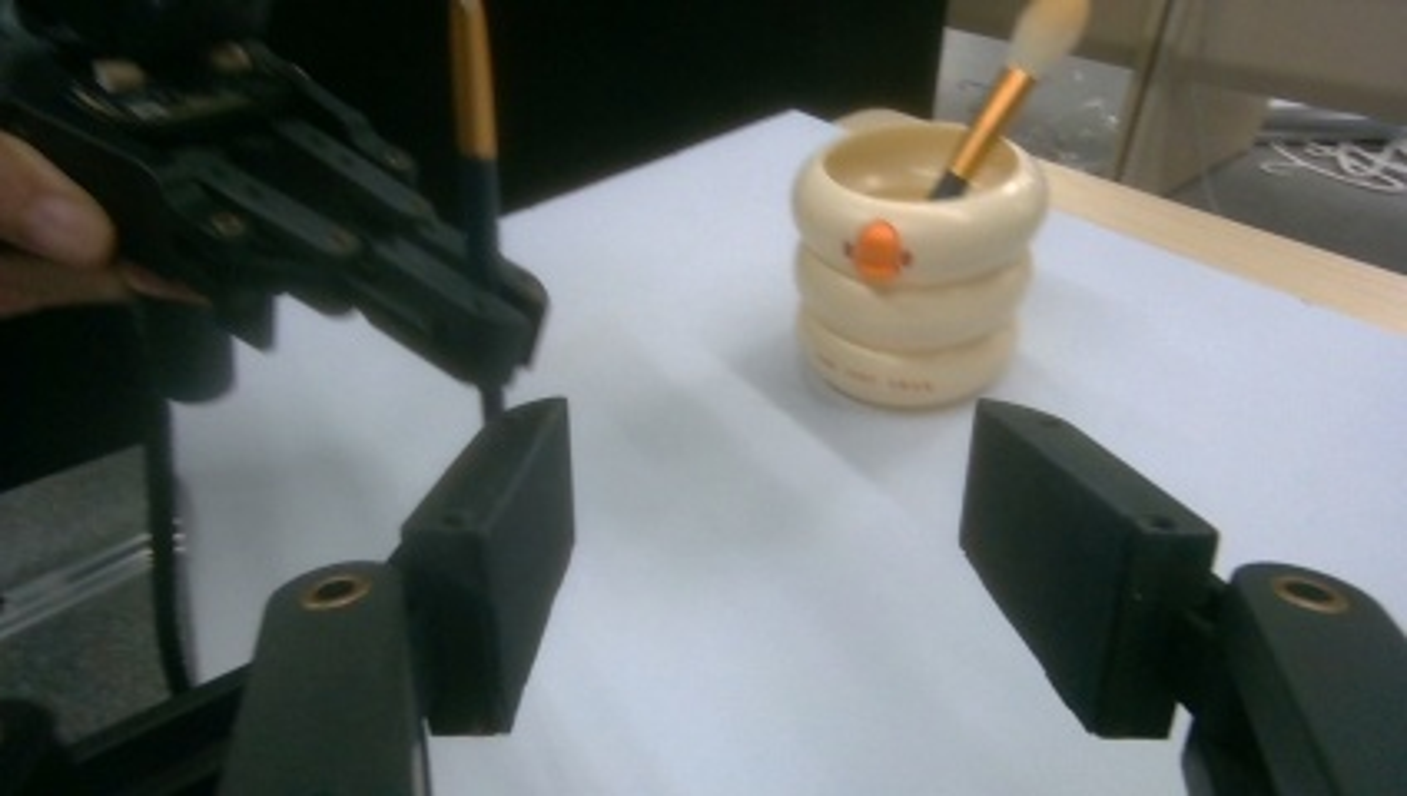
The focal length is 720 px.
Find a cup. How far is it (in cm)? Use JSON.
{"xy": [910, 266], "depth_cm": 26.8}
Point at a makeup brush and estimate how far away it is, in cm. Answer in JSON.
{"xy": [1046, 31], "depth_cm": 27.7}
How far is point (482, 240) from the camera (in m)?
0.172
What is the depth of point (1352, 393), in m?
0.305
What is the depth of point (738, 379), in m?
0.352
